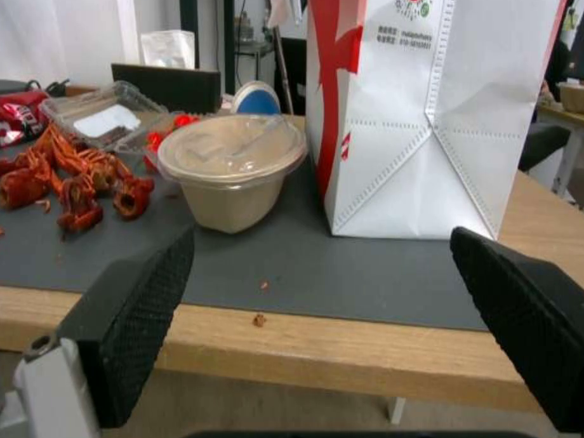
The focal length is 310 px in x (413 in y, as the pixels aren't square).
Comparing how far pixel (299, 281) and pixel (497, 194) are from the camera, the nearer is pixel (299, 281).
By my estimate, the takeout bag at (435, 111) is 31.6 centimetres from the camera.
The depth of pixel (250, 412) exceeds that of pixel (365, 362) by 86.9 centimetres.
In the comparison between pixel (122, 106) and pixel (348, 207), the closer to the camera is pixel (348, 207).
